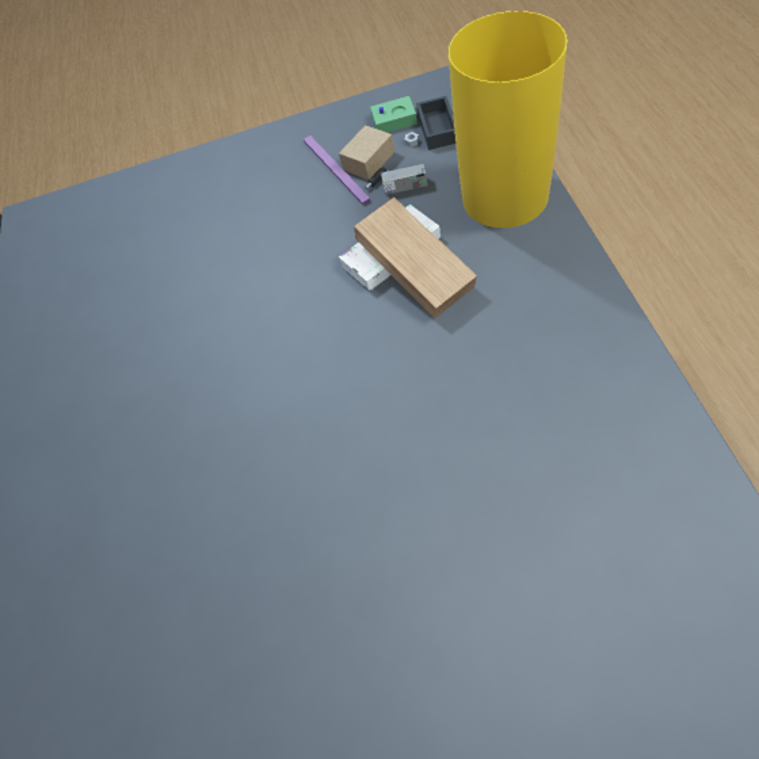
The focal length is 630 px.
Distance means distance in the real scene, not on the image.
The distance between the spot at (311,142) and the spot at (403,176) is 198 mm.
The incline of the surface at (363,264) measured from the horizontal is 1°.
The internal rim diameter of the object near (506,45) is 127 mm.
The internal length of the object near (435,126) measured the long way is 75 mm.
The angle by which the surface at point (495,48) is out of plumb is 0°.
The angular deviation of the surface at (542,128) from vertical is 1°.
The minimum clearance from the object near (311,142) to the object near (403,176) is 24 mm.
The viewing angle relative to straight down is 32°.
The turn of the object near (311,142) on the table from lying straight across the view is 58°.
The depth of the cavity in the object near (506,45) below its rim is 220 mm.
